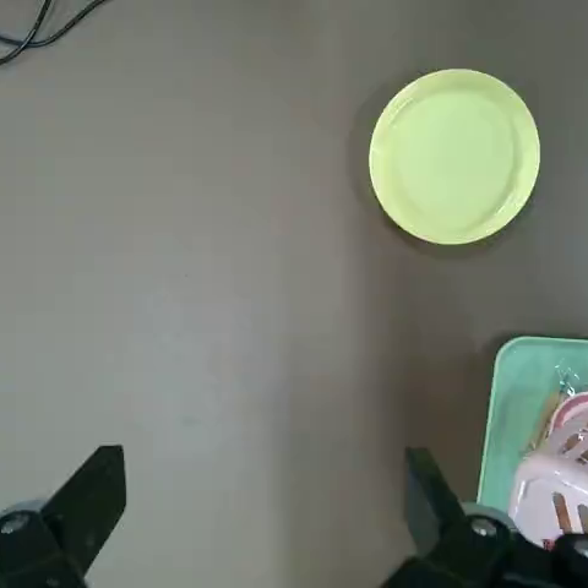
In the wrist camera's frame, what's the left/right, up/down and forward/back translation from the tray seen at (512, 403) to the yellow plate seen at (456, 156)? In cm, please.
left: 7.9, up: 28.4, back: 3.4

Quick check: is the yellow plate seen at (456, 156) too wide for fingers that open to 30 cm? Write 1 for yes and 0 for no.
0

